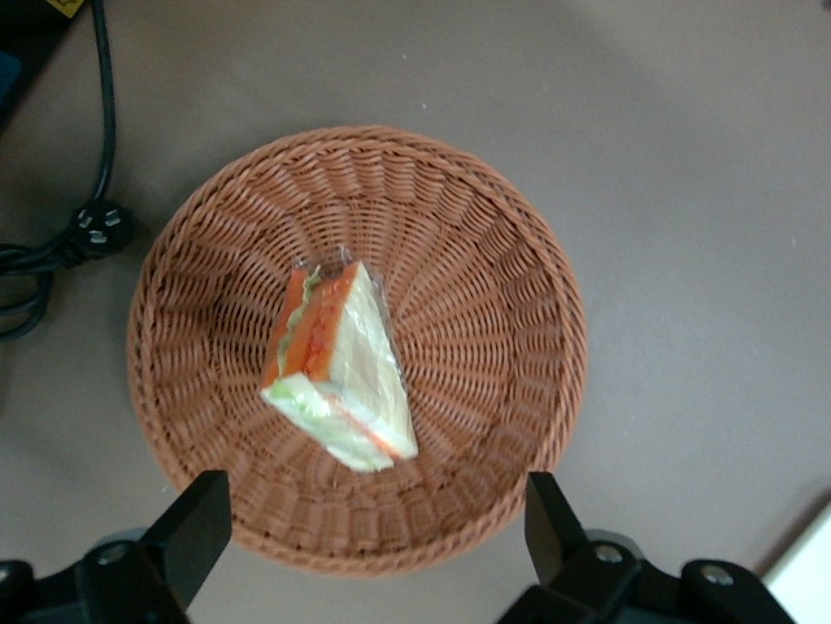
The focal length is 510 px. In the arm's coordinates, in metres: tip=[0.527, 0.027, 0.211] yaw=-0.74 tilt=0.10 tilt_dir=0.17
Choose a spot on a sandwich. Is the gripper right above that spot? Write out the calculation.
Sandwich: pixel (330, 371)
Going straight down, the gripper lands at: (383, 385)
Offset right in the picture: about -0.025 m
Offset up in the picture: about 0.021 m
Picture right, in the arm's axes = (cos(yaw), sin(yaw)) = (cos(-0.74), sin(-0.74)) = (0.738, -0.674)
Picture up, in the arm's axes = (-sin(yaw), cos(yaw)) = (0.674, 0.738)
Move = offset right * picture right + offset up * picture up = -0.025 * (0.738, -0.674) + 0.021 * (0.674, 0.738) = (-0.004, 0.032) m
Goal = tip + move = (0.527, 0.027) + (-0.004, 0.032) = (0.523, 0.059) m
Length of the move = sqrt((-0.004)^2 + 0.032^2) = 0.032 m
Lined up (within 0.02 m)? 0.032 >= 0.02, so no
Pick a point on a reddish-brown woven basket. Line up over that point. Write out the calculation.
Reddish-brown woven basket: pixel (481, 285)
Going straight down, the gripper lands at: (383, 385)
Offset right in the picture: about 0.071 m
Offset up in the picture: about 0.058 m
Picture right, in the arm's axes = (cos(yaw), sin(yaw)) = (cos(-0.74), sin(-0.74)) = (0.738, -0.674)
Picture up, in the arm's axes = (-sin(yaw), cos(yaw)) = (0.674, 0.738)
Move = offset right * picture right + offset up * picture up = 0.071 * (0.738, -0.674) + 0.058 * (0.674, 0.738) = (0.091, -0.005) m
Goal = tip + move = (0.527, 0.027) + (0.091, -0.005) = (0.618, 0.022) m
Length of the move = sqrt(0.091^2 + (-0.005)^2) = 0.091 m
Already lined up (within 0.02 m)? 0.091 >= 0.02, so no
